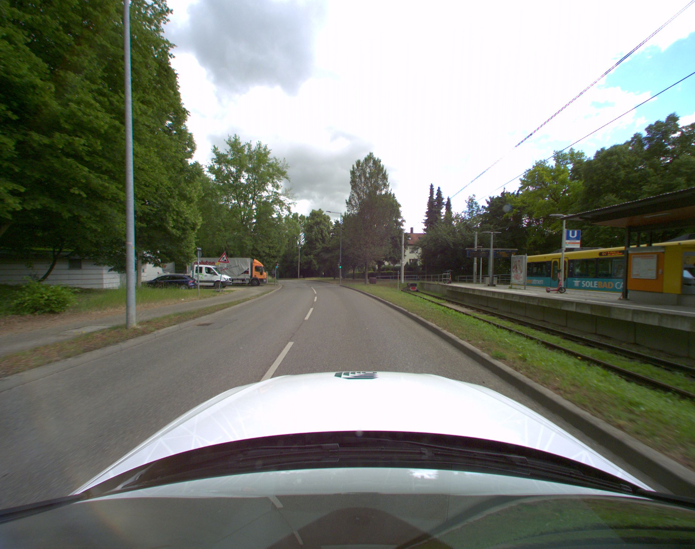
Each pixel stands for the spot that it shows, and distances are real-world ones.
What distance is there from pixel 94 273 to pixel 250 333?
21025mm

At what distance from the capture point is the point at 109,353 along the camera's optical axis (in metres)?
5.12

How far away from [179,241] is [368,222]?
18.1 meters

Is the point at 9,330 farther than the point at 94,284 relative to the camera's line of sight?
No

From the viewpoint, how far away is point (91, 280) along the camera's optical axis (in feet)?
64.1

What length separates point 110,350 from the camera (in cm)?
520

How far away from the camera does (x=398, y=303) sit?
11276 millimetres

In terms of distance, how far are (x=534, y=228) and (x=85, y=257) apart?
45.7 metres

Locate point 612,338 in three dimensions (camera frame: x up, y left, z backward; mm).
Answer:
(-1995, -8029, -8014)

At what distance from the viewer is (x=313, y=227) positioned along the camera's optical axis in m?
77.4

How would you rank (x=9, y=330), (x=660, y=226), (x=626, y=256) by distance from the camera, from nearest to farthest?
1. (x=9, y=330)
2. (x=660, y=226)
3. (x=626, y=256)

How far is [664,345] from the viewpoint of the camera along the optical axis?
685cm

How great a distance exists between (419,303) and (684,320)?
22.7ft

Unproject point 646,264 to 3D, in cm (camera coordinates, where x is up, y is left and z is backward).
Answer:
(31, -1040, -921)

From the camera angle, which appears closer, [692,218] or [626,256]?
[692,218]

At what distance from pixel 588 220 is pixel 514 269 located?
23.9 feet

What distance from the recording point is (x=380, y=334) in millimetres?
6545

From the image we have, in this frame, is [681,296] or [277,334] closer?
[277,334]

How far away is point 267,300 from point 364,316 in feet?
28.9

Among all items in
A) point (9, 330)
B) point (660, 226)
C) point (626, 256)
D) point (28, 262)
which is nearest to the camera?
point (9, 330)

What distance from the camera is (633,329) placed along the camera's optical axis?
7.61 m

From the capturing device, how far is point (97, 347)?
5.18 metres

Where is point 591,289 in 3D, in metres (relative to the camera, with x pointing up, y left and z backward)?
(-0.95, -14.36, -15.62)
